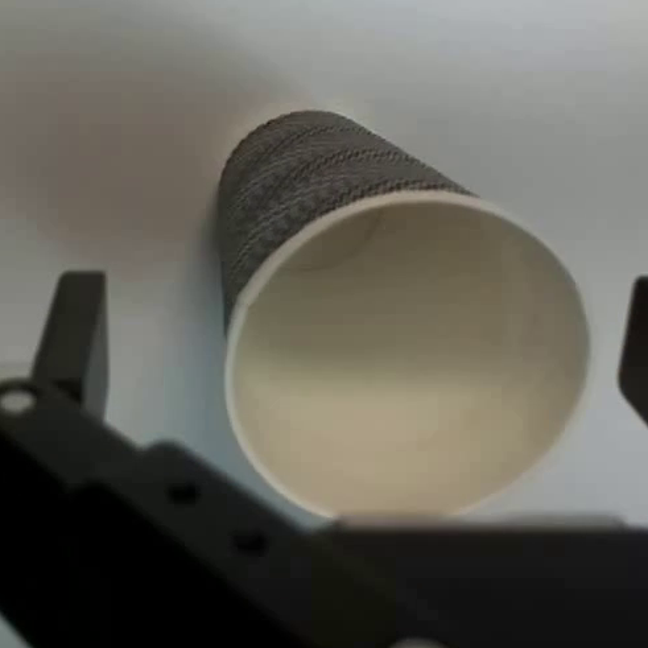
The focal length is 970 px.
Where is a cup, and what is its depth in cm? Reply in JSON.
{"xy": [404, 308], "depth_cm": 31.1}
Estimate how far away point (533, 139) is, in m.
0.357
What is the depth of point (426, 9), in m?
0.337
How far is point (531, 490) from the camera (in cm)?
40.8
